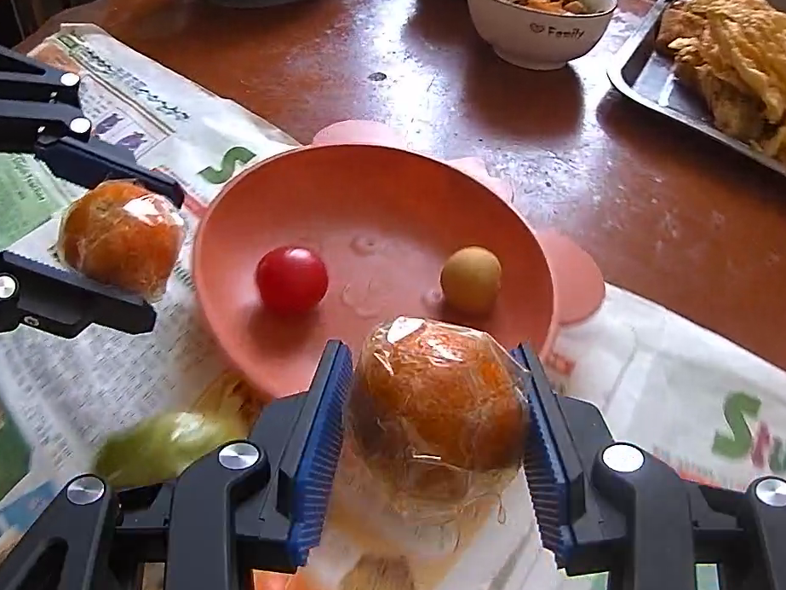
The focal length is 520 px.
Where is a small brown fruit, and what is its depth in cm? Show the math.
Location: (472, 277)
Endpoints: (460, 311), (481, 247)
Size in the image = sqrt((481 - 460)^2 + (311 - 247)^2) = 67 px
Real size ≈ 2.7 cm
Depth = focal length * real size / size in the image = 520 * 2.7 / 67 = 21.0 cm
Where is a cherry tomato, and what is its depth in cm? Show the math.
Location: (290, 277)
Endpoints: (255, 282), (329, 282)
Size in the image = 329 - 255 = 74 px
Real size ≈ 3.0 cm
Depth = focal length * real size / size in the image = 520 * 3.0 / 74 = 21.1 cm
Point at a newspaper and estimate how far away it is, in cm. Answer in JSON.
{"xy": [759, 433], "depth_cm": 17.7}
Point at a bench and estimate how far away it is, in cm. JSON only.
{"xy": [648, 196], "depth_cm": 28.6}
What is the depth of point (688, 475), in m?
0.170
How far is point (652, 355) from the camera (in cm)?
20.6
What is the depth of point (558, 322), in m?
0.189
